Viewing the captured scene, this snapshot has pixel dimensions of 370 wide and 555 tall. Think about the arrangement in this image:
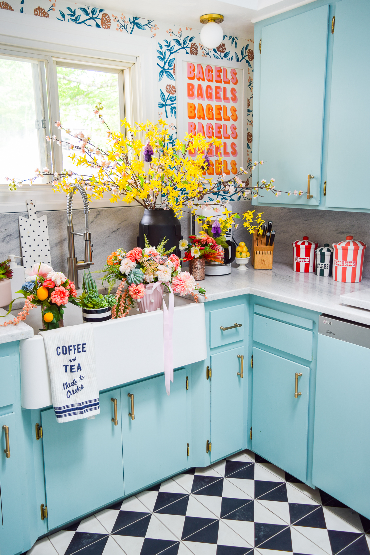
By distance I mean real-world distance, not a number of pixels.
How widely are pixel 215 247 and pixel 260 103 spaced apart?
845 millimetres

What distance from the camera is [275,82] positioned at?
2.28 meters

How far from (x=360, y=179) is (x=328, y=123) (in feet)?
1.08

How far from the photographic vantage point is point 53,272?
63.2 inches

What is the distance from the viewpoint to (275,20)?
223cm

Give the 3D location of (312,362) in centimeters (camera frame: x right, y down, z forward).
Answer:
(56, 37, 188)

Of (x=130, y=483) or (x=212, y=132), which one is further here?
(x=212, y=132)

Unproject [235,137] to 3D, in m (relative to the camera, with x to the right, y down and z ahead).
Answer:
(0.32, -0.90, 2.77)

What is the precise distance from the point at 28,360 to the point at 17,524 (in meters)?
0.64

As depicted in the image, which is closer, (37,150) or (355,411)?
(355,411)

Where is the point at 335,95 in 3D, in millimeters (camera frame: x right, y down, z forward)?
(697, -843, 1988)

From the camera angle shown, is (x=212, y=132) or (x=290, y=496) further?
(x=212, y=132)

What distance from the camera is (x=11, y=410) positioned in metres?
1.55

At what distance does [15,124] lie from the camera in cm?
212

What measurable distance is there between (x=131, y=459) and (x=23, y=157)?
1544mm

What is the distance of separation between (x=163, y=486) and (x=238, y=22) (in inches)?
98.2

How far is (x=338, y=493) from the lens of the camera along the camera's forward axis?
1.82m

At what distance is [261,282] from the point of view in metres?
2.19

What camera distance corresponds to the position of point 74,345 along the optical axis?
1.56 meters

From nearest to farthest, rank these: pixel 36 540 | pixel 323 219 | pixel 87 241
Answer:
1. pixel 36 540
2. pixel 87 241
3. pixel 323 219

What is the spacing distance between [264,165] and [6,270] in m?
1.46

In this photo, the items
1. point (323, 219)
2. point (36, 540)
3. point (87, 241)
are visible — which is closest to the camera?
point (36, 540)

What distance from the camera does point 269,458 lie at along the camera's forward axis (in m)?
2.15
